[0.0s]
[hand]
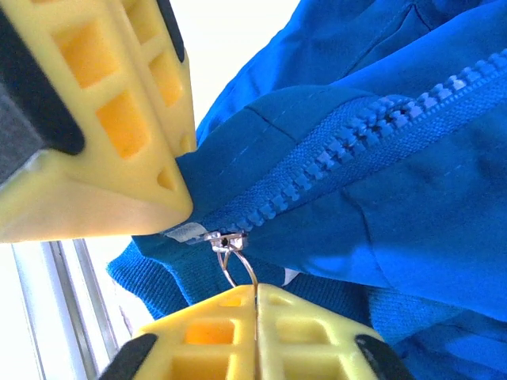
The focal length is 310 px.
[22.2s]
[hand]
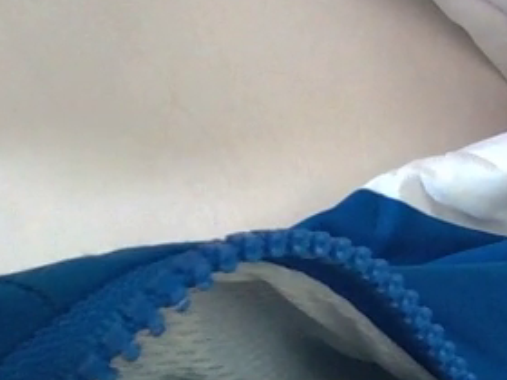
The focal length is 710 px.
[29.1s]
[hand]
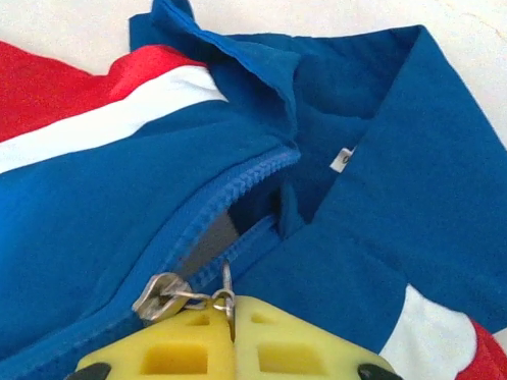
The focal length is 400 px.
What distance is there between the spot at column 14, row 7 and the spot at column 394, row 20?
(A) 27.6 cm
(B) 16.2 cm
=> (A) 27.6 cm
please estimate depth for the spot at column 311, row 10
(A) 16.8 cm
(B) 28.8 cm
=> (B) 28.8 cm
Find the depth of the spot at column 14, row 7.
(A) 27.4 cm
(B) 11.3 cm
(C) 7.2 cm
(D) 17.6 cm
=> (A) 27.4 cm
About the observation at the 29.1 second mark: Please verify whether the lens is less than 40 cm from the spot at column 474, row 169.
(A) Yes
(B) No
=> (A) Yes
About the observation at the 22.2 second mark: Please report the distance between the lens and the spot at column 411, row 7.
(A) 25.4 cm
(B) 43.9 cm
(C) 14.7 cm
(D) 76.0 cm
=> (A) 25.4 cm
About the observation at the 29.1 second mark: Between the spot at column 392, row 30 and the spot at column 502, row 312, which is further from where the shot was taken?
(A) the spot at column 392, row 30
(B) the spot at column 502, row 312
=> (A) the spot at column 392, row 30
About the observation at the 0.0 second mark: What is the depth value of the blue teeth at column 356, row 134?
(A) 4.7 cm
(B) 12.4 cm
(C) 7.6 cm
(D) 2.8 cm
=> (C) 7.6 cm
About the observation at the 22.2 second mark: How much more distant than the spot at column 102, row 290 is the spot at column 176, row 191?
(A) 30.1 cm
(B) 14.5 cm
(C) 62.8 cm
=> (B) 14.5 cm
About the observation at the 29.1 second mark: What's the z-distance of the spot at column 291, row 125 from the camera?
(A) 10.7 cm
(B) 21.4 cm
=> (B) 21.4 cm
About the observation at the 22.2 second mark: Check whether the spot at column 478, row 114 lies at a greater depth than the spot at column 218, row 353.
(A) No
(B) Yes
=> (B) Yes
